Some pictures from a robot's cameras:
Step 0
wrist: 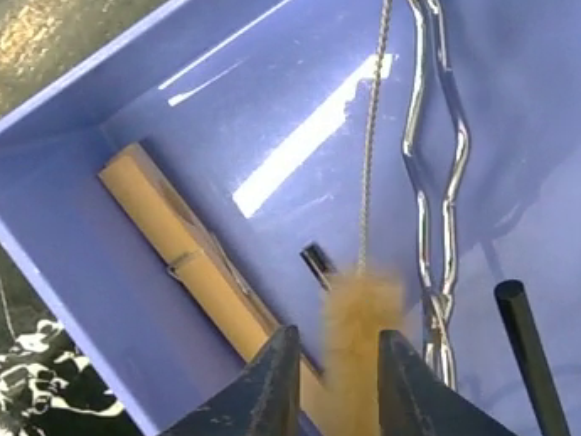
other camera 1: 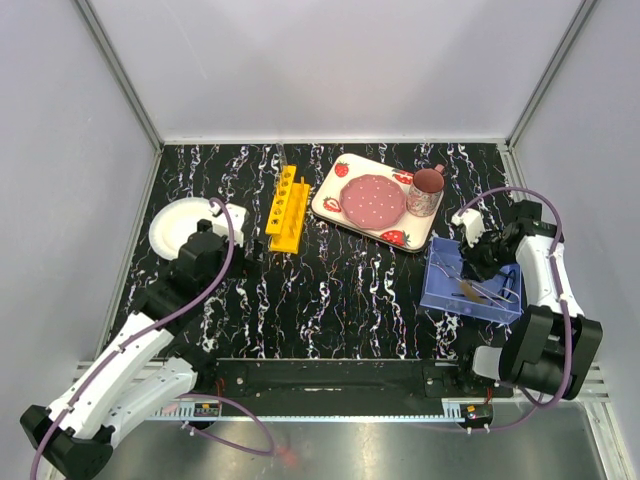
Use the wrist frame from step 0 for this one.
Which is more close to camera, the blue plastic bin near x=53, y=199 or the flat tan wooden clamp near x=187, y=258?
blue plastic bin
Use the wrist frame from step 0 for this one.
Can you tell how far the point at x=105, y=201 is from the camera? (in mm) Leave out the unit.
210
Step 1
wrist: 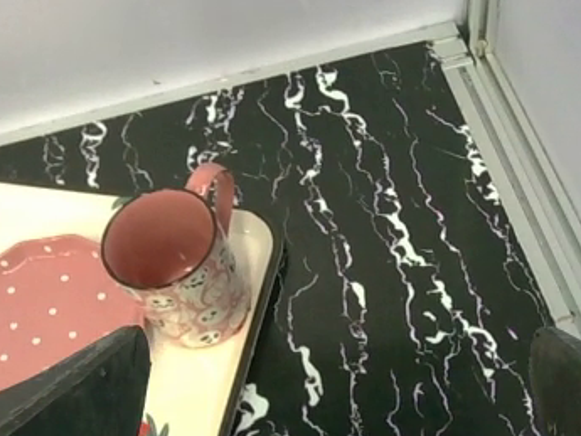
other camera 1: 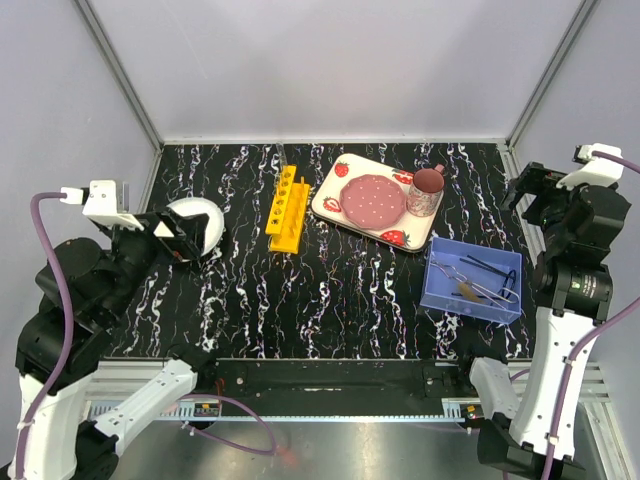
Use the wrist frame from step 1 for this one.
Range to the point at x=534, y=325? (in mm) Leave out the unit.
524
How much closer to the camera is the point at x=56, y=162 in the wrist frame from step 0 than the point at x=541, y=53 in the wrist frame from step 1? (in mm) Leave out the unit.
413
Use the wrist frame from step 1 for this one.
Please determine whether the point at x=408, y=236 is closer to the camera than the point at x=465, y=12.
Yes
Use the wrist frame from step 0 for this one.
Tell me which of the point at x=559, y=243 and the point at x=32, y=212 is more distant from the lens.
point at x=559, y=243
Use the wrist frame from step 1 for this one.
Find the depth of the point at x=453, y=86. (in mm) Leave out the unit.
681
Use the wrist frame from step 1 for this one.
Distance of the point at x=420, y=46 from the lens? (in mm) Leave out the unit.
721
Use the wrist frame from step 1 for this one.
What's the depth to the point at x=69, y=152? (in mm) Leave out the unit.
721
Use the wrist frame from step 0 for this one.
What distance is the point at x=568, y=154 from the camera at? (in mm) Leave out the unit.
210
